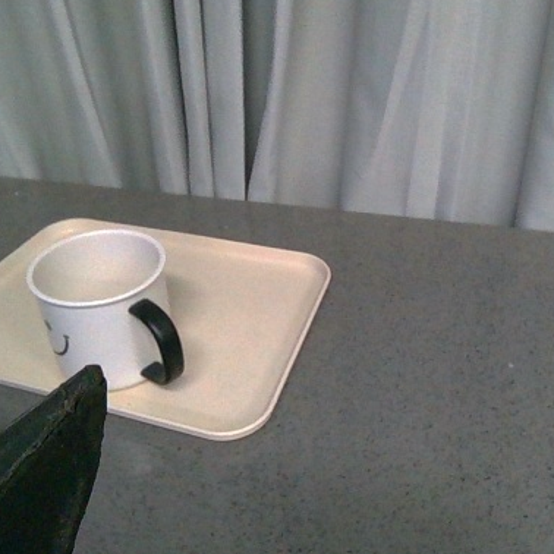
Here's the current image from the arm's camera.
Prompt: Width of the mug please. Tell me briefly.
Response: The mug measures 0.082 metres across.

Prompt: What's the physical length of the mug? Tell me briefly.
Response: At its longest, the mug measures roughly 0.121 metres.

